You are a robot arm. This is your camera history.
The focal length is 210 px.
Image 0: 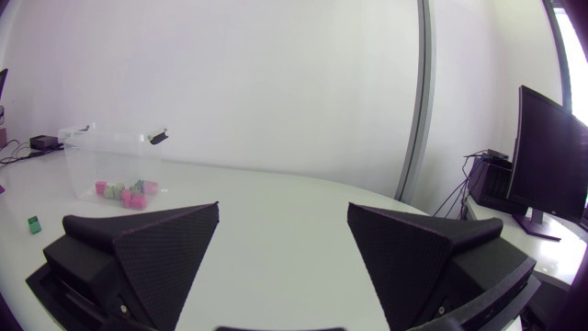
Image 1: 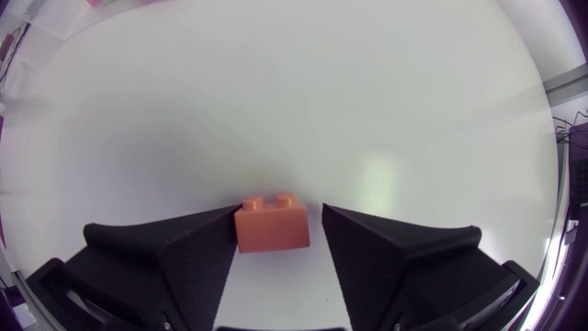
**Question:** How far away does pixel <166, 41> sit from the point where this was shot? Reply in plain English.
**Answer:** Estimated at 12.5 centimeters.

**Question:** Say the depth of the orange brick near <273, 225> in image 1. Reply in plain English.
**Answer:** It's 9.8 centimeters away.

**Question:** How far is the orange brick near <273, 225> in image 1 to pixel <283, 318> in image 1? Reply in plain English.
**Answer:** About 7.8 centimeters apart.

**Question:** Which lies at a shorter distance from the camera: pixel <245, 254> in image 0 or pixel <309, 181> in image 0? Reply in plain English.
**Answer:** Pixel <245, 254> in image 0 is the nearer one.

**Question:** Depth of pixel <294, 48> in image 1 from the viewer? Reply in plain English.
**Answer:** It's about 12.8 centimeters away.

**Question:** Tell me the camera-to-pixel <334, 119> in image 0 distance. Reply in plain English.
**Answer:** Somewhere near 81.2 centimeters.

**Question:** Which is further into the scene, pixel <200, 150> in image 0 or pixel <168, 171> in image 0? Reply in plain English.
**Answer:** Pixel <200, 150> in image 0 is deeper.

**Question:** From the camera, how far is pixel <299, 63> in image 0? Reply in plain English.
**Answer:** 74.3 centimeters from the camera.

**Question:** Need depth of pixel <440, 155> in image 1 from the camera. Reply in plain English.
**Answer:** Close to 12.6 centimeters.

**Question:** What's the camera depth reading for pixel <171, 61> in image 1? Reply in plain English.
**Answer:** Depth: 12.3 centimeters.

